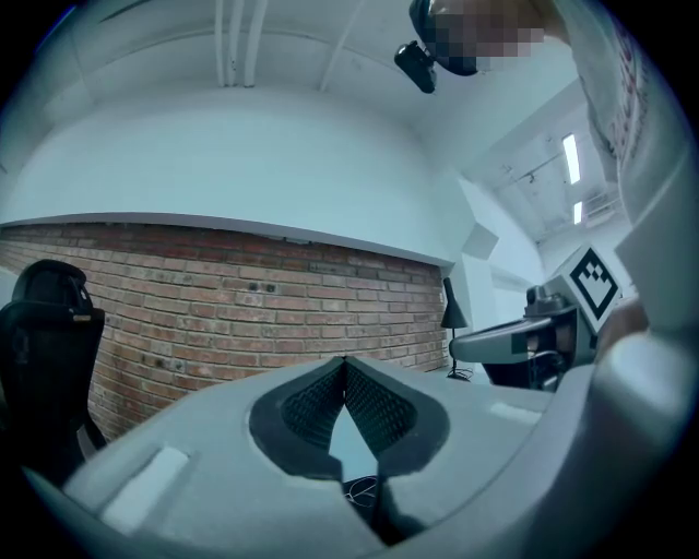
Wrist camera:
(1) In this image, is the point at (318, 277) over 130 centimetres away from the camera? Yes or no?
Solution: no
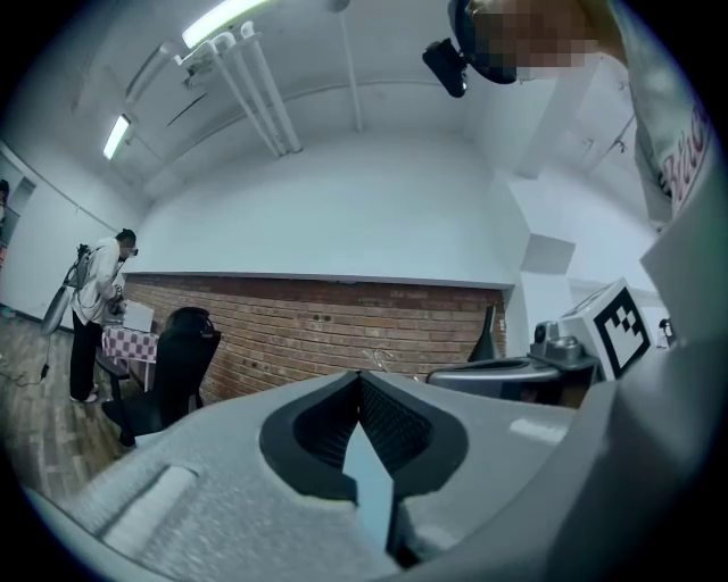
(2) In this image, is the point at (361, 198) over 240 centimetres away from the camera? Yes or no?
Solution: no
